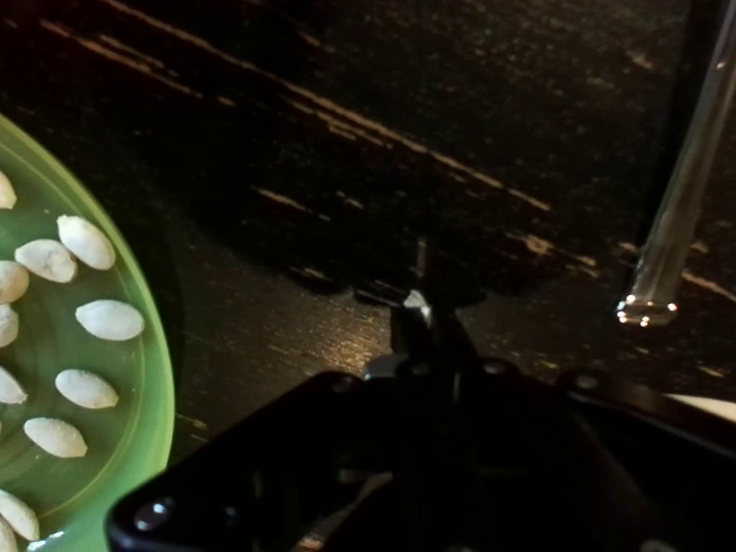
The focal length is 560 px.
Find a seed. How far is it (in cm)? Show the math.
Position in the image: (110, 319)
Edge pixels: (110, 300), (110, 340)
Apparent size = 340 − 300 = 40 px
Actual size ≈ 1.3 cm
Depth = focal length × actual size ÷ apparent size = 560 × 1.3 ÷ 40 = 18.2 cm
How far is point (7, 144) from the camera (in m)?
0.152
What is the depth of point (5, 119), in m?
0.144
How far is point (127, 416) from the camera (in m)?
0.184
